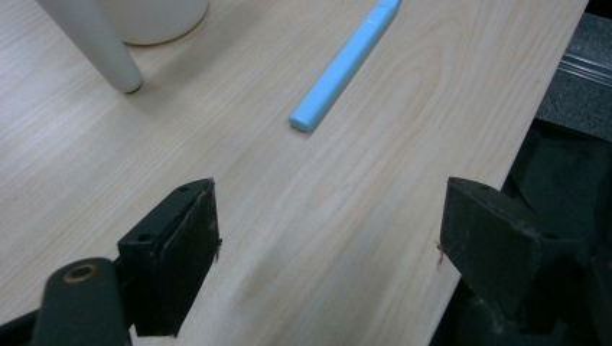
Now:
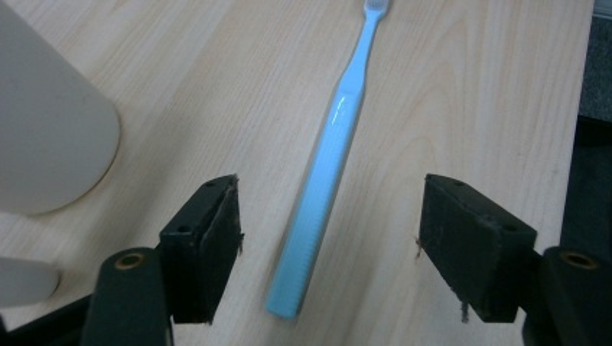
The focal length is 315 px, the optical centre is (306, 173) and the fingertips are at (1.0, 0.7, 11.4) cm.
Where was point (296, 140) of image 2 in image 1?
[337, 33]
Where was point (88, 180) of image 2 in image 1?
[178, 28]
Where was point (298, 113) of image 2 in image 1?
[342, 18]
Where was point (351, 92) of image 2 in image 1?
[386, 7]
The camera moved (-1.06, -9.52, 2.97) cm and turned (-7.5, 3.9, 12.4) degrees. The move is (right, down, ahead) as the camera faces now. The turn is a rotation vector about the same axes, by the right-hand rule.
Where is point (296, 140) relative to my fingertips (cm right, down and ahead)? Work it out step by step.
Match in image 1: (337, 33)
Lens distortion: small
Corrected for the turn = (337, 33) rotated by (7.5, -3.9, -12.4) degrees = (279, -21)
Parallax in y = -21 - 140 = -161 px
Pixels from centre = -21 - 173 = -194 px
Depth = (focal length * move down - pixels from centre * move ahead) / parallax = (315 * (-9.52) - (-194) * 2.97) / (-161) = (-2998.8 - (-576.18)) / (-161) = -2422.62 / (-161) = 15.0 cm
Right of the camera = (x - centre x) * depth / focal length = (296 - 306) * 15.0 / 315 = -0.5 cm
Down from the camera = (y - centre y) * depth / focal length = (140 - 173) * 15.0 / 315 = -1.6 cm
From the fingertips = (right, down, depth) - fingertips = (-0.5, -1.6, 15.0) - (1.0, 0.7, 11.4) = (-1.5, -2.3, 3.6) cm
Between the fingers? no
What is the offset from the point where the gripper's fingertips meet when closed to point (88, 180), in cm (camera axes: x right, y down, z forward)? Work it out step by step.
Match in image 1: (178, 28)
Lens distortion: small
Corrected for the turn = (178, 28) rotated by (7.5, -3.9, -12.4) degrees = (106, 6)
Parallax in y = 6 - 180 = -174 px
Pixels from centre = 6 - 173 = -167 px
Depth = (focal length * move down - pixels from centre * move ahead) / parallax = (315 * (-9.52) - (-167) * 2.97) / (-174) = (-2998.8 - (-495.99)) / (-174) = -2502.81 / (-174) = 14.4 cm
Right of the camera ≈ -10.1 cm
Down from the camera ≈ 0.4 cm
From the fingertips = (right, down, depth) - fingertips = (-10.1, 0.4, 14.4) - (1.0, 0.7, 11.4) = (-11.1, -0.3, 3.0) cm
Between the fingers? no
